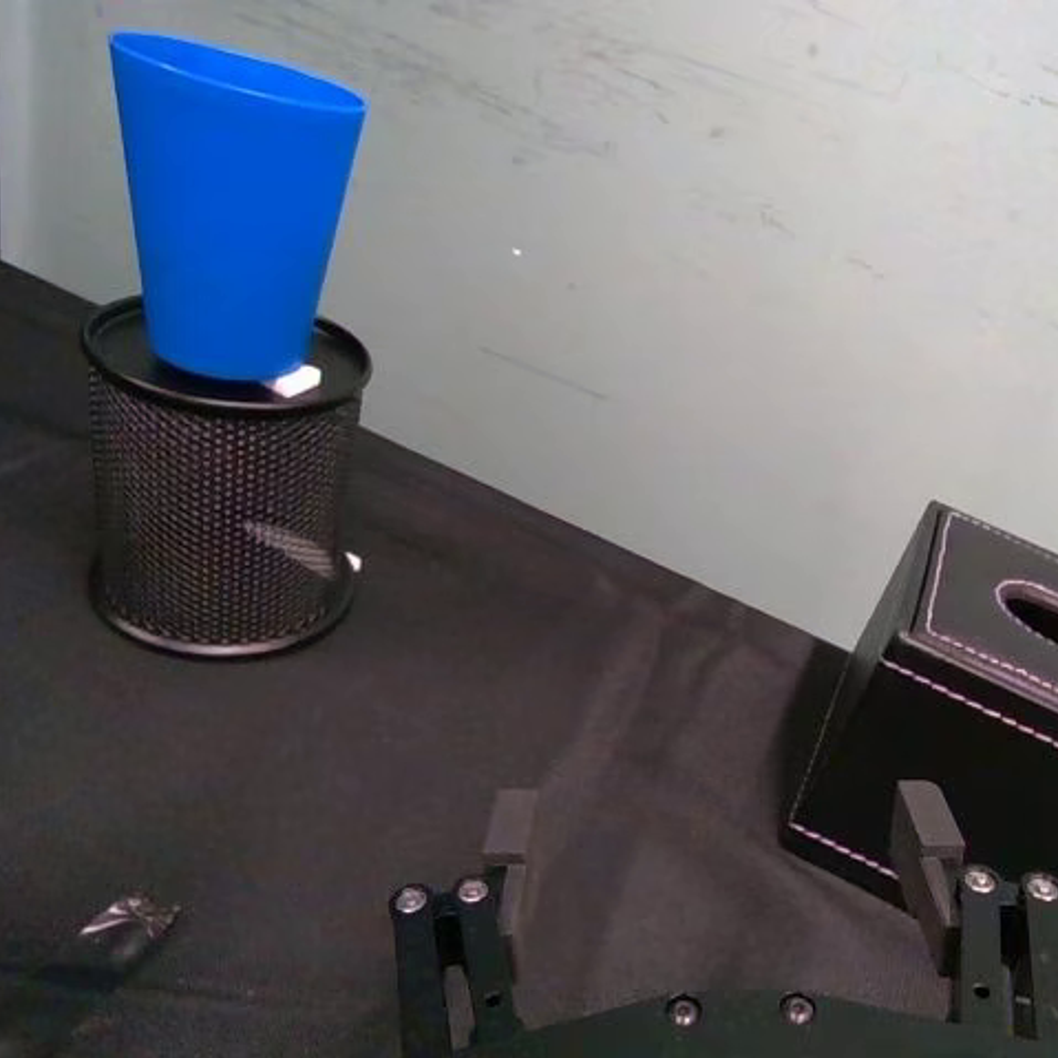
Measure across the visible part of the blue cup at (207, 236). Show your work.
Actual size ~ 9.4 cm
Opposite edges: (182, 370), (242, 53)
Size in the image = sqrt((242 - 182)**2 + (370 - 53)**2) = 323 px
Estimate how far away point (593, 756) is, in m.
0.310
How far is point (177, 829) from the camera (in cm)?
23.6
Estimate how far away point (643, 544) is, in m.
0.788
